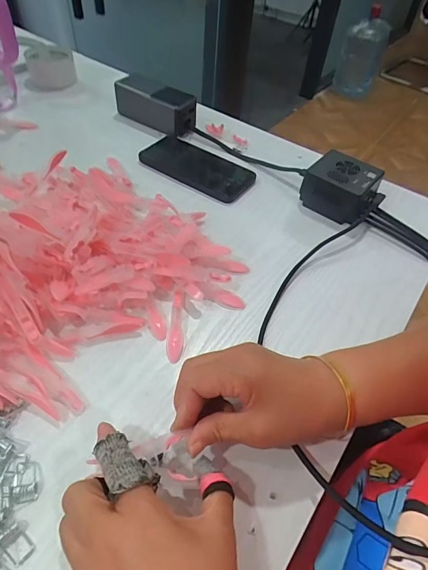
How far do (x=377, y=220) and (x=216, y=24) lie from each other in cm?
81.8

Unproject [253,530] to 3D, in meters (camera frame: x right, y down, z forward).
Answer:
(0.027, 0.167, 0.255)

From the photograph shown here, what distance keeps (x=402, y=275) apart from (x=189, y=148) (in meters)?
0.342

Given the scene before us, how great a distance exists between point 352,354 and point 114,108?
1.828ft

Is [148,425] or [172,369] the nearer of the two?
[148,425]

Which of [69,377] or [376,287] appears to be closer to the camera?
[69,377]

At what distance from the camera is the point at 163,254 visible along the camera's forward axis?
1.234 ft

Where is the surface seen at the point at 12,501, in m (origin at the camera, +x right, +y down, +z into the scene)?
(-0.136, 0.147, 0.255)

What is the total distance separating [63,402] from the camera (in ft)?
0.990

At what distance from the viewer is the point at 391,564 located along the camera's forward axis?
0.211m

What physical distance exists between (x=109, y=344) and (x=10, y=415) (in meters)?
0.094

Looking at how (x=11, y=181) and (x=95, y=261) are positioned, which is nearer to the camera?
(x=95, y=261)

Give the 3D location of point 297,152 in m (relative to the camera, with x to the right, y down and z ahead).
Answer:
(0.134, -0.214, 0.606)

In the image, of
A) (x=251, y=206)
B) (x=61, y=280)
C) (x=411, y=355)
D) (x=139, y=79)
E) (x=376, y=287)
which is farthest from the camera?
(x=139, y=79)

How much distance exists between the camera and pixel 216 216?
473 millimetres

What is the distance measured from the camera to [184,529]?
21.1 centimetres

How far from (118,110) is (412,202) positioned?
47.7 cm

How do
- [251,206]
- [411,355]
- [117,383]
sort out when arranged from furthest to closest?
[251,206] → [117,383] → [411,355]

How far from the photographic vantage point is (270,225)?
46.6 centimetres

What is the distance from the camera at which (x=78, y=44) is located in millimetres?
1834

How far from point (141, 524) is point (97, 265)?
227 mm

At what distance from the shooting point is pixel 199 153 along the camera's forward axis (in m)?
0.553

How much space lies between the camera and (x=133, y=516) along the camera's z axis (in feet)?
0.694
